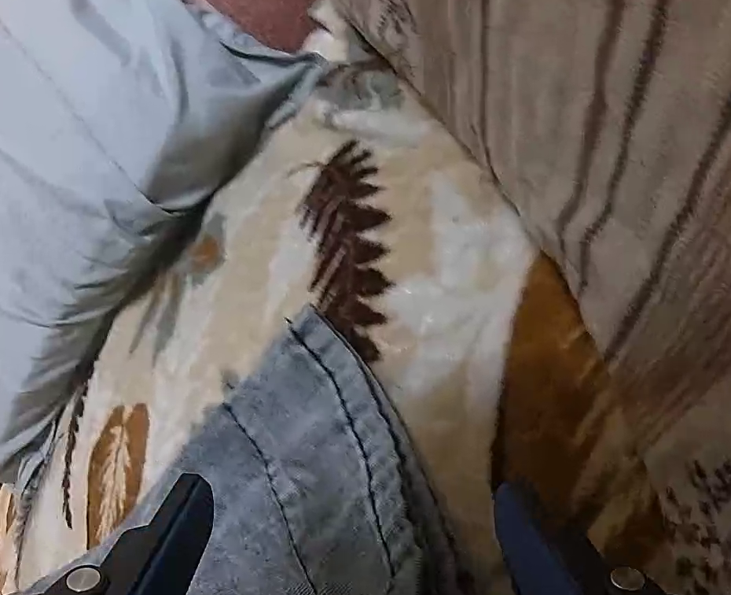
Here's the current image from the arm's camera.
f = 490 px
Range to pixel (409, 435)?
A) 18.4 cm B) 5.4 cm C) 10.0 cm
A
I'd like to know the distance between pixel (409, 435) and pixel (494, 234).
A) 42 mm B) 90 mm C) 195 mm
B
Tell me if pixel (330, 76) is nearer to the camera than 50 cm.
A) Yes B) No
A
